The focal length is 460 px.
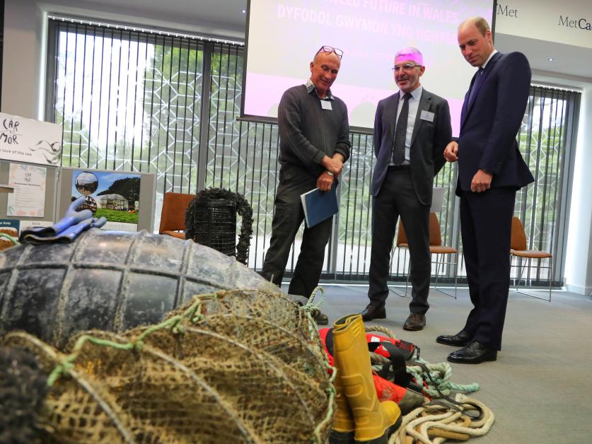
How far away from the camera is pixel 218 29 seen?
477cm

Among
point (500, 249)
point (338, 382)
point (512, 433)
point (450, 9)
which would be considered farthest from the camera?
point (450, 9)

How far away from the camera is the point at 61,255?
87 centimetres

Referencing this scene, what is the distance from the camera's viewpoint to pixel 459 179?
2337 millimetres

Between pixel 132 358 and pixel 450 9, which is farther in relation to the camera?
pixel 450 9

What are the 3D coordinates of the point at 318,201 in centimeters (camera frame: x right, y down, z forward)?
(13, -12, 264)

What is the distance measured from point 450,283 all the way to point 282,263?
3.63 m

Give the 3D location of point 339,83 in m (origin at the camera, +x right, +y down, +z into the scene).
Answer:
(0.37, -1.17, 3.91)

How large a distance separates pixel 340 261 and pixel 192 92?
2.47 metres

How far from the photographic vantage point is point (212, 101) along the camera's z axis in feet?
16.2

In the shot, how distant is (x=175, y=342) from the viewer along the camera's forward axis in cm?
72

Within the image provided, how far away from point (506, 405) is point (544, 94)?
5.32 m

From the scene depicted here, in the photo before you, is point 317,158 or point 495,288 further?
point 317,158

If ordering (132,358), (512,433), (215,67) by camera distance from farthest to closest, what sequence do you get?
(215,67) → (512,433) → (132,358)

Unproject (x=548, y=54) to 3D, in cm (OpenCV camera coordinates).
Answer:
(274, -181, 498)

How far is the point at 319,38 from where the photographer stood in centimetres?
388

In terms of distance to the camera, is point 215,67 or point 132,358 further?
point 215,67

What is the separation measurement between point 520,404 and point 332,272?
3.57m

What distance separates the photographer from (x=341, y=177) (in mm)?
5250

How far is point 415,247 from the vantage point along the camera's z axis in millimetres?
2760

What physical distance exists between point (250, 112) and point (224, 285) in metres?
2.98

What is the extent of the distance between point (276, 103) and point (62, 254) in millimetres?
3093

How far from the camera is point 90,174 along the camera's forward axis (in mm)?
3186
